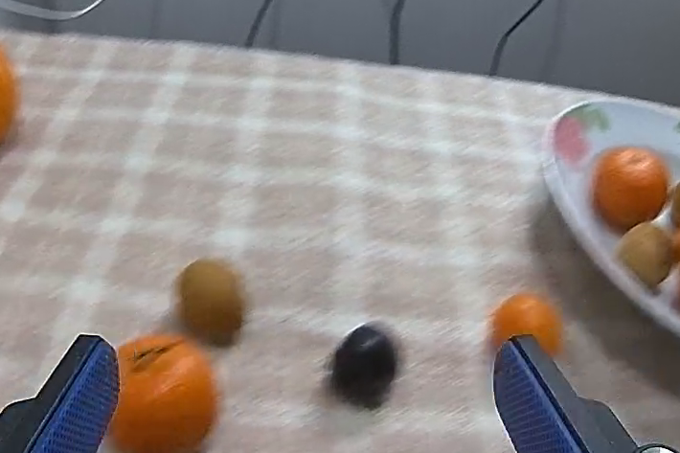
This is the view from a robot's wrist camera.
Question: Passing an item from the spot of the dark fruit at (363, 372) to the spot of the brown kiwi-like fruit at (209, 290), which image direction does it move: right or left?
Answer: Left.

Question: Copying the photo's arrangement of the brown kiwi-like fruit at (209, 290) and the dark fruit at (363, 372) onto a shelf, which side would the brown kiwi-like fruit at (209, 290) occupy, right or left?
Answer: Left.

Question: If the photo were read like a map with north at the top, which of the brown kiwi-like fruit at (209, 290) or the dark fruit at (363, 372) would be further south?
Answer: The dark fruit.

